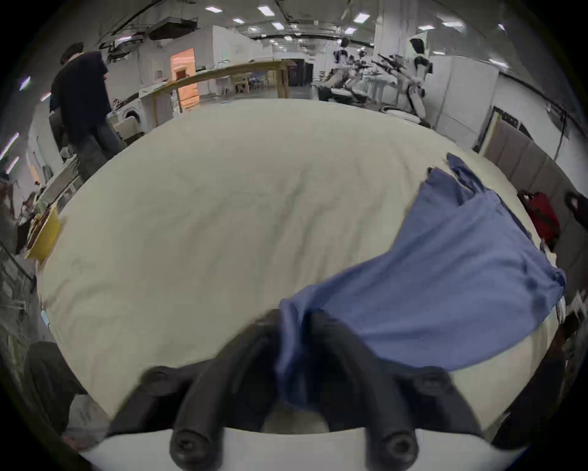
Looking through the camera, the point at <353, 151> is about 0.278 m away.
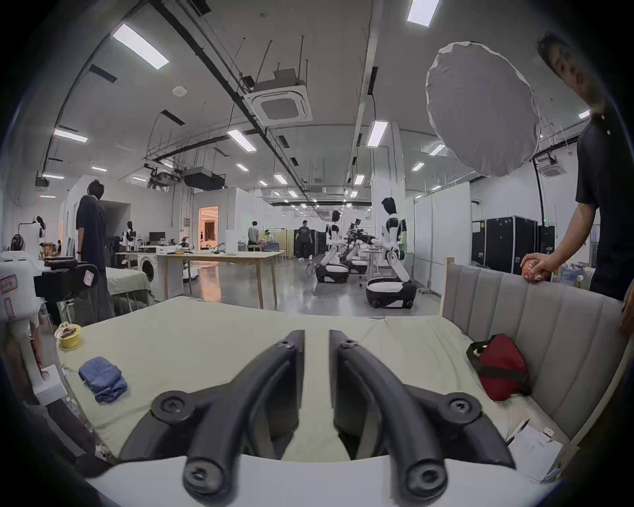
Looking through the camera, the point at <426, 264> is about 3.170 m away.
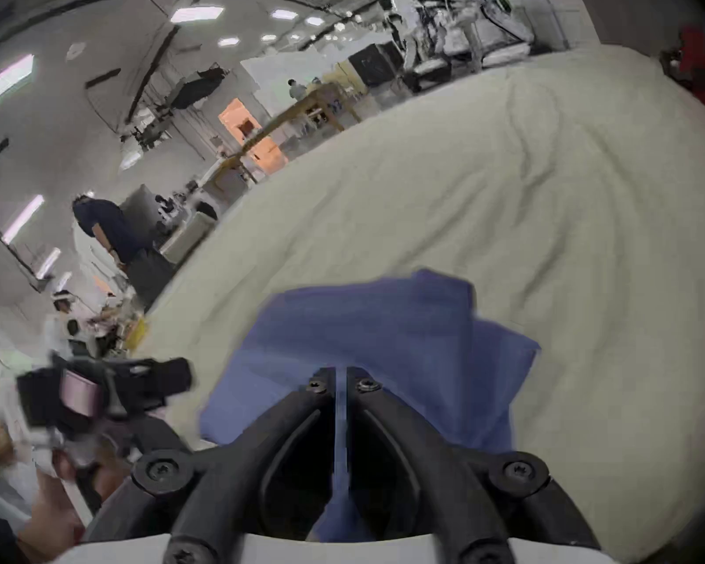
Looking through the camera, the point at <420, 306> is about 0.186 m away.
